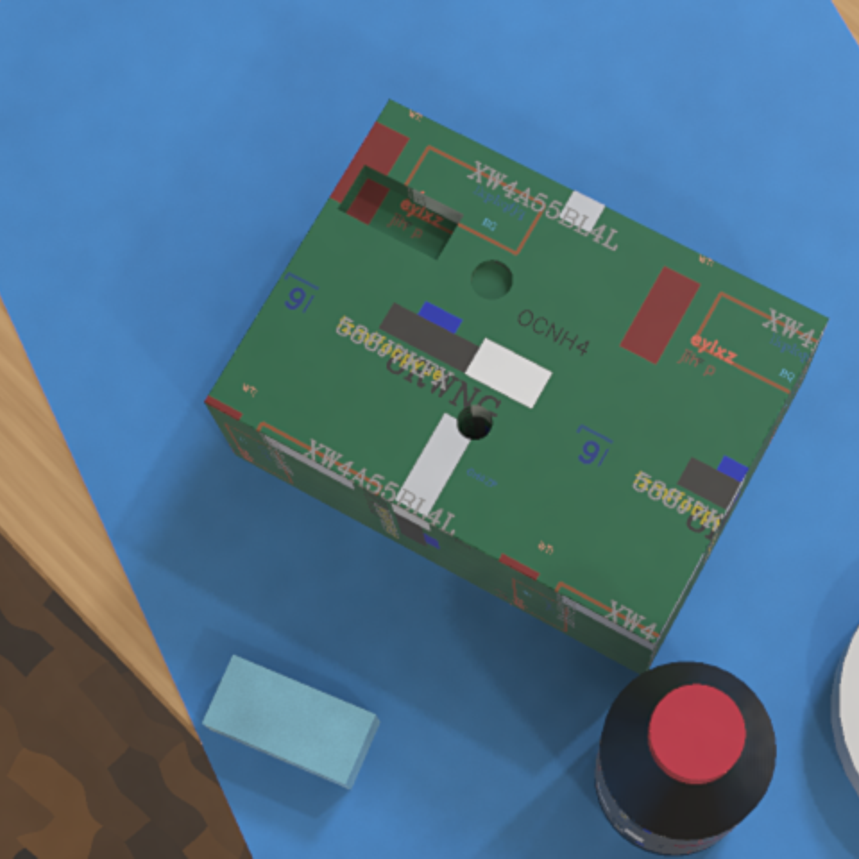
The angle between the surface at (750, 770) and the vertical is 30°.
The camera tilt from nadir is 16°.
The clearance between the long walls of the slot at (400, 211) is 2.1 cm.
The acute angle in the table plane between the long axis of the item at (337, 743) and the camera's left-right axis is 23°.
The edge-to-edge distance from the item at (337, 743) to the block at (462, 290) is 6.5 cm.
